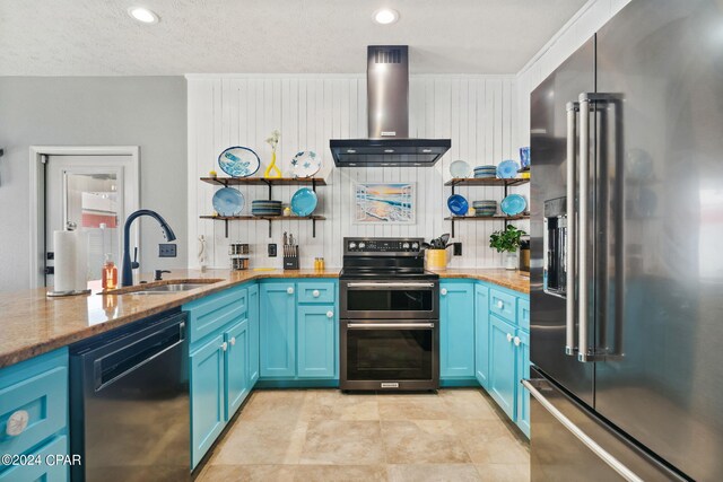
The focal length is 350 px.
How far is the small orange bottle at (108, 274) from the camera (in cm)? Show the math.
Edges: (109, 254), (109, 290)
Actual size: about 17.8 cm
Size in pixels = 290 - 254 = 36 px
Distance = focal length * actual size / size in pixels = 350 * 17.8 / 36 = 173.1 cm
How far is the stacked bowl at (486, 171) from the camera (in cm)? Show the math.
Edges: (473, 171), (496, 171)
Actual size: about 20.0 cm
Size in pixels = 496 - 473 = 23 px
Distance = focal length * actual size / size in pixels = 350 * 20.0 / 23 = 304.3 cm
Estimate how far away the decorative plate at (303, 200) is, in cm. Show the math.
Edges: (303, 187), (303, 216)
Actual size: about 27.0 cm
Size in pixels = 216 - 187 = 29 px
Distance = focal length * actual size / size in pixels = 350 * 27.0 / 29 = 325.9 cm
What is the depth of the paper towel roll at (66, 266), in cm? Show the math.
Edges: (65, 230), (64, 294)
Actual size: about 26.6 cm
Size in pixels = sqrt((65 - 64)^2 + (294 - 230)^2) = 64 px
Distance = focal length * actual size / size in pixels = 350 * 26.6 / 64 = 145.5 cm
